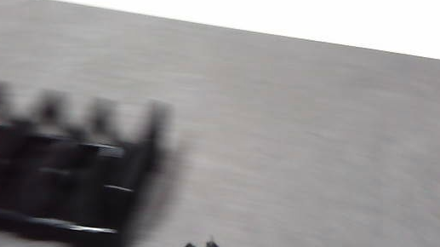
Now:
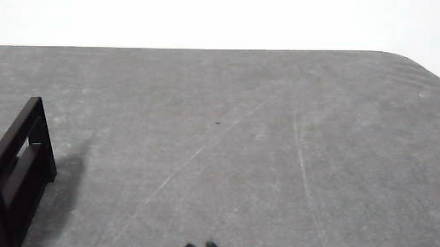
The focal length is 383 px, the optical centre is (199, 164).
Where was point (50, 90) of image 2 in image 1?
[164, 71]
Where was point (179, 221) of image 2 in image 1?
[263, 237]
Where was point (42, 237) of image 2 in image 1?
[148, 224]
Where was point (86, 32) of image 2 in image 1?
[202, 9]
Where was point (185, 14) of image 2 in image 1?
[304, 4]
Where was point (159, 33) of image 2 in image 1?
[273, 19]
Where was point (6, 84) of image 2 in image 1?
[126, 58]
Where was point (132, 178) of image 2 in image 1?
[227, 182]
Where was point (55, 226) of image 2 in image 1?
[159, 217]
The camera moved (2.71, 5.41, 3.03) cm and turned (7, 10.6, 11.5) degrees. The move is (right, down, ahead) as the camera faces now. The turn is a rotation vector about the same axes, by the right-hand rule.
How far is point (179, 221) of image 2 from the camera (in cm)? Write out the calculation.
In image 1: (263, 237)
Lens distortion: small
Corrected for the turn = (263, 237) rotated by (-7, -10.6, -11.5) degrees = (211, 278)
Parallax in y = 278 − 221 = 57 px
Pixels from centre = 278 − 164 = 114 px
Depth = (focal length × move down − pixels from centre × move ahead) ÷ parallax = (383 × 5.41 − 114 × 3.03) ÷ 57 = (2072.03 − 345.42) ÷ 57 = 1726.61 ÷ 57 = 30.3 cm
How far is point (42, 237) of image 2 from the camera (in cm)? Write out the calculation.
In image 1: (148, 224)
Lens distortion: small
Corrected for the turn = (148, 224) rotated by (-7, -10.6, -11.5) degrees = (90, 294)
Parallax in y = 294 − 237 = 57 px
Pixels from centre = 294 − 164 = 130 px
Depth = (focal length × move down − pixels from centre × move ahead) ÷ parallax = (383 × 5.41 − 130 × 3.03) ÷ 57 = (2072.03 − 393.9) ÷ 57 = 1678.13 ÷ 57 = 29.4 cm
